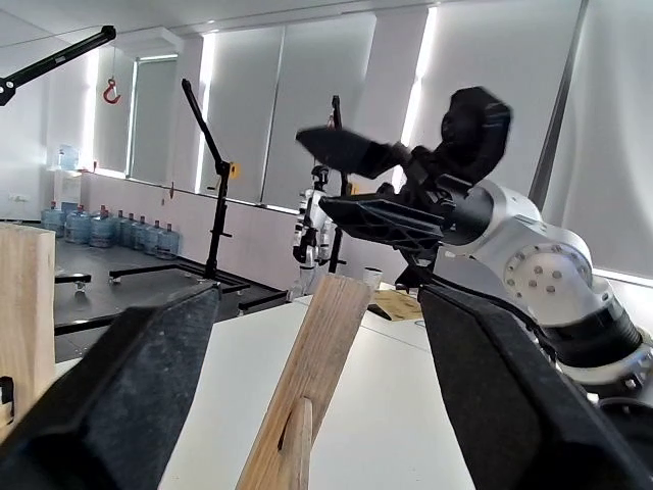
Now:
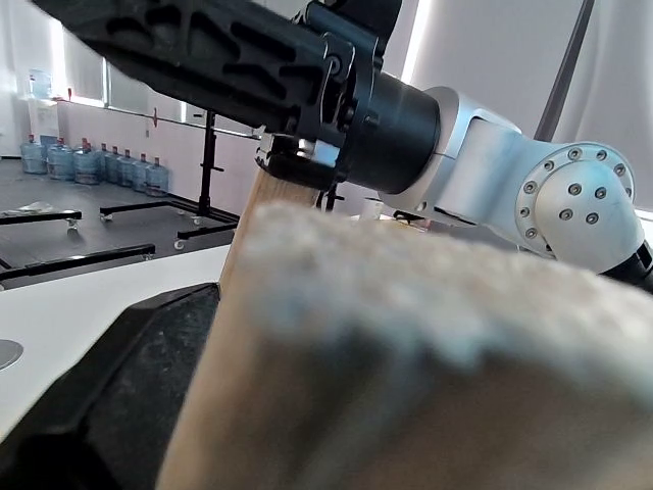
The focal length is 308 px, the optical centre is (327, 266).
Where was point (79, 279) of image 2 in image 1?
hidden
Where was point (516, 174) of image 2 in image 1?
hidden
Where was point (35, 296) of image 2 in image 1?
hidden
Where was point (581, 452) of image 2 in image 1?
out of view
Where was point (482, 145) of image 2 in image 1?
hidden
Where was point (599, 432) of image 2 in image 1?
out of view
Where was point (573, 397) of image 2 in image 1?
out of view
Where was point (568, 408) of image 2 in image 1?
out of view
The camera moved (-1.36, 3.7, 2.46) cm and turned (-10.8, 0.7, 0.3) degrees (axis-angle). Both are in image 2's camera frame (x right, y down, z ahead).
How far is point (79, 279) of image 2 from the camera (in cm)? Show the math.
Same point in image 1: hidden, so can't triangulate
Estimated depth ≈ 42.5 cm
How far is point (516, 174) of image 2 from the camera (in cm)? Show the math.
Same point in image 1: hidden, so can't triangulate
Estimated depth ≈ 15.0 cm
